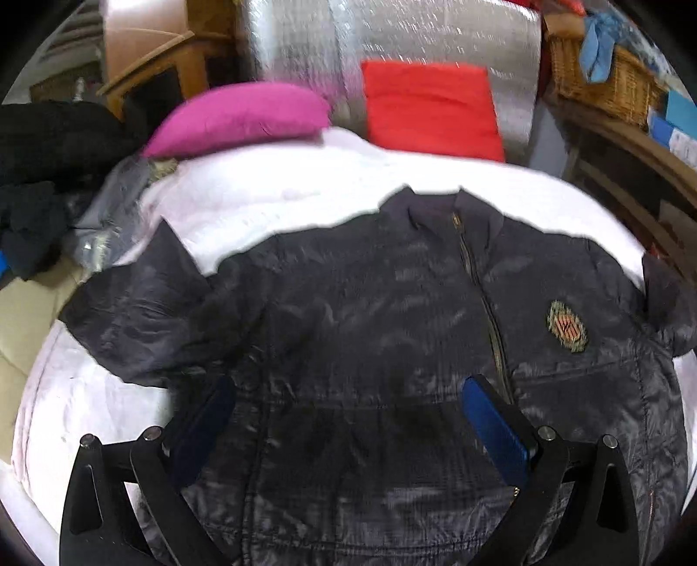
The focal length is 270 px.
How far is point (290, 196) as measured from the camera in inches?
17.51

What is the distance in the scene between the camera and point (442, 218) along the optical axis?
0.972 feet

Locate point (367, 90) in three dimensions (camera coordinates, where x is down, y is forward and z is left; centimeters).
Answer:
(-62.1, 61.6, -5.6)

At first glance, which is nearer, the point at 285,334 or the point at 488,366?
the point at 488,366

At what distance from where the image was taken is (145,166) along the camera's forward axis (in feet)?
1.353

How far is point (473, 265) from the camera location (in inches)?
9.71

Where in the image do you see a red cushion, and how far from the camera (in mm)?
[431,109], 574 mm

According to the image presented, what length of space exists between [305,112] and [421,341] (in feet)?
1.480

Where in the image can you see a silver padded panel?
[392,39]

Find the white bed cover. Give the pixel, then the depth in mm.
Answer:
(270, 191), 448 mm

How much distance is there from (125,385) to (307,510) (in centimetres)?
22.0

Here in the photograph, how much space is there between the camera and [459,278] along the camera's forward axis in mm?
236

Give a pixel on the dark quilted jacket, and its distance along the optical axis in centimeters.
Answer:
[370, 330], 20.8 centimeters

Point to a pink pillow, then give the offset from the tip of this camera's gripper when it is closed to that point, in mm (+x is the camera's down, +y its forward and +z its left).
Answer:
[244, 117], offset (-369, 251, 190)

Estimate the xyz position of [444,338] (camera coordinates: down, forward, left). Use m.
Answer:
(0.030, 0.196, -0.075)

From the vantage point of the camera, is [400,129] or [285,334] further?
[400,129]

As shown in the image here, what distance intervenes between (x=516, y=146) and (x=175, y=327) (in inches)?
42.45

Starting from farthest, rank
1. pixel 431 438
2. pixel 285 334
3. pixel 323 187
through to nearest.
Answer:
pixel 323 187 > pixel 285 334 > pixel 431 438

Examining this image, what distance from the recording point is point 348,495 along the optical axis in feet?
0.411

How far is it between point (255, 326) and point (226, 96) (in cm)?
52.4

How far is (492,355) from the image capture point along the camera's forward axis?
0.181m

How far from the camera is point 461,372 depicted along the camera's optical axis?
176mm
